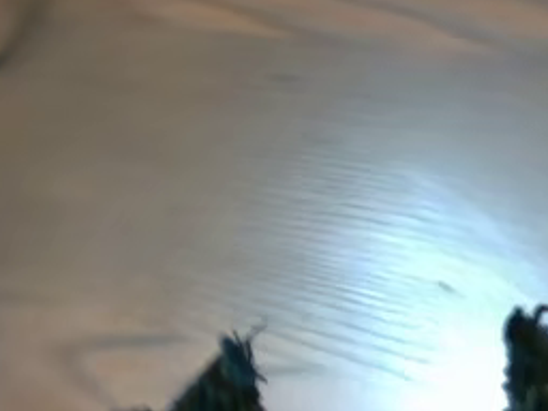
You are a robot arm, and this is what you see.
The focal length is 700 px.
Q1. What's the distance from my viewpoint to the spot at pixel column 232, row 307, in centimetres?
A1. 40.2 cm

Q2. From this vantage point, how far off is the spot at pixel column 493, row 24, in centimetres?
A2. 28.6 cm

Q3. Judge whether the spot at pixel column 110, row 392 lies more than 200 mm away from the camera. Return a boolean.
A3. true

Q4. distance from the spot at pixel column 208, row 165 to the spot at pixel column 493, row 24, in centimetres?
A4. 16.8 cm

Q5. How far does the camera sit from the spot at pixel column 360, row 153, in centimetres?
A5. 33.5 cm

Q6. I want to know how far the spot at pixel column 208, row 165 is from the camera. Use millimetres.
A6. 379 mm

